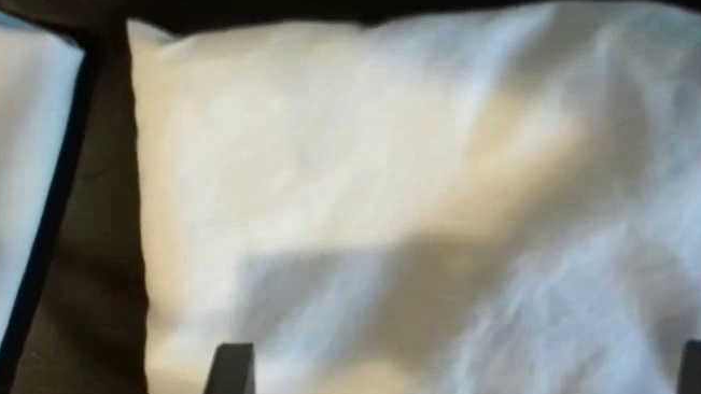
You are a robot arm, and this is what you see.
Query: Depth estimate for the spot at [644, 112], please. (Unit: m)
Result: 0.204 meters.
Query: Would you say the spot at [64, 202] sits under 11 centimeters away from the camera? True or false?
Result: False.
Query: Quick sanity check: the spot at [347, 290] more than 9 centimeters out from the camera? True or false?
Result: True.
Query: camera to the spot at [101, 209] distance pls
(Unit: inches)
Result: 8.0 inches.
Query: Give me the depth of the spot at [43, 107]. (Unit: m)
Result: 0.194 meters.
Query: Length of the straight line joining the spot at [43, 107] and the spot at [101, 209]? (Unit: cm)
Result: 2.9 centimeters.
